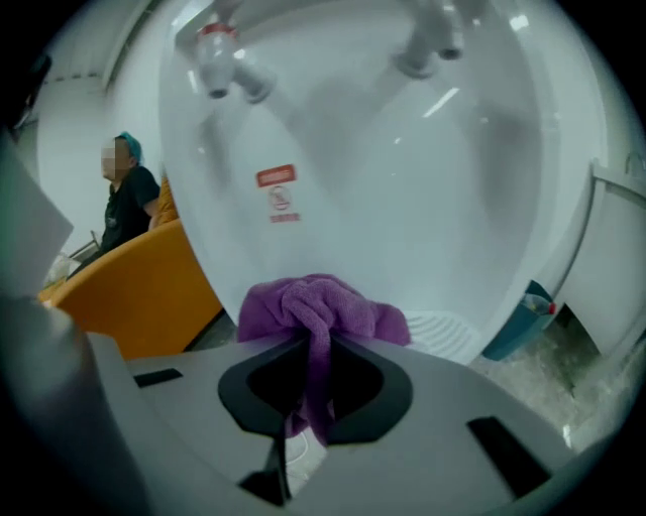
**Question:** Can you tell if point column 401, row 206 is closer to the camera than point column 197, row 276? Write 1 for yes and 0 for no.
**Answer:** 1

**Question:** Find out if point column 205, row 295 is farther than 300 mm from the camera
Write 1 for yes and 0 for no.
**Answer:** 1

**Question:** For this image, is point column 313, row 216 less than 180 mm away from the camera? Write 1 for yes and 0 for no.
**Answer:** 1

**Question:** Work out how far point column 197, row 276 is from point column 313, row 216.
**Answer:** 561 mm

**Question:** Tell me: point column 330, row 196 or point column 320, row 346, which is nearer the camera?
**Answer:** point column 320, row 346

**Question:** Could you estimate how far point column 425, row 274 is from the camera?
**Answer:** 116 mm

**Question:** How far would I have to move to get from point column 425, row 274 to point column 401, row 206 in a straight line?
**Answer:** 62 mm

